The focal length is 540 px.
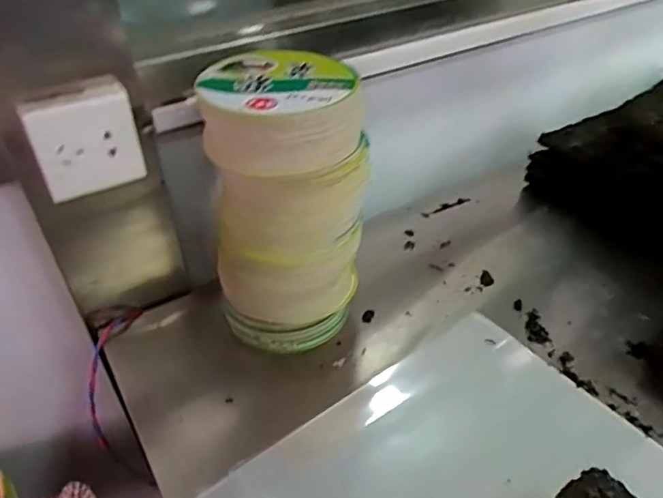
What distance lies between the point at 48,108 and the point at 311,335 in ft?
1.085

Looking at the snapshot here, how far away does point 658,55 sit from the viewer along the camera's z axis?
42.12 inches

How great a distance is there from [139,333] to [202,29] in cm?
35.1

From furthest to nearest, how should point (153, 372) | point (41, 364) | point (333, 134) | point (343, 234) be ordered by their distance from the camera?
point (153, 372) > point (41, 364) > point (343, 234) > point (333, 134)

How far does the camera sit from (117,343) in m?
0.629

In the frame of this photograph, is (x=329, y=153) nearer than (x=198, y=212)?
Yes

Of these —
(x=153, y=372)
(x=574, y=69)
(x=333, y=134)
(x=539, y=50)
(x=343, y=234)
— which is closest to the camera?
(x=333, y=134)

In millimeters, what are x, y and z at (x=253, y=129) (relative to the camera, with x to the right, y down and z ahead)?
(-63, -96, 431)

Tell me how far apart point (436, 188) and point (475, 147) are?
92mm

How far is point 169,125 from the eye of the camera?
0.536 m

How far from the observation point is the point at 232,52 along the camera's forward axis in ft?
1.714

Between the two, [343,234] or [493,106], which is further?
[493,106]

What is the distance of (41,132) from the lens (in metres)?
0.461

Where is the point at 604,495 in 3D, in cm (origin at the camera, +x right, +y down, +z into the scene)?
(18.8, 17.0, 37.0)

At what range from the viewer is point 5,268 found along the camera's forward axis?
1.737ft

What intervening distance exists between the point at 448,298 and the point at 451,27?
0.343 meters

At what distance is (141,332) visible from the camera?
633 millimetres

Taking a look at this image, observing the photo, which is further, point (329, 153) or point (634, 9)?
point (634, 9)

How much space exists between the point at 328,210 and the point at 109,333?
0.315m

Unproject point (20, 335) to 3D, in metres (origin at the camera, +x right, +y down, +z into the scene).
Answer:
(-0.330, 0.091, 0.569)

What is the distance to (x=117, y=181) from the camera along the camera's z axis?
518 mm

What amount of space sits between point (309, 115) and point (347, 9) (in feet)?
0.896

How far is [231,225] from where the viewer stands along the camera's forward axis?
0.505 m
